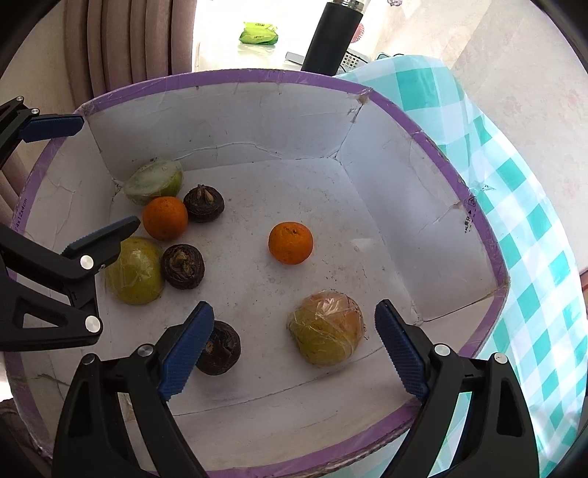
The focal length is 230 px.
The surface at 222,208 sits 20.8 cm from the camera.
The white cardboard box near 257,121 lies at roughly 21.6 cm from the camera.
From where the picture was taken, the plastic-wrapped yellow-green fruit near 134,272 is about 14.5 cm away.
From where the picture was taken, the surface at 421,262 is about 20.9 cm away.
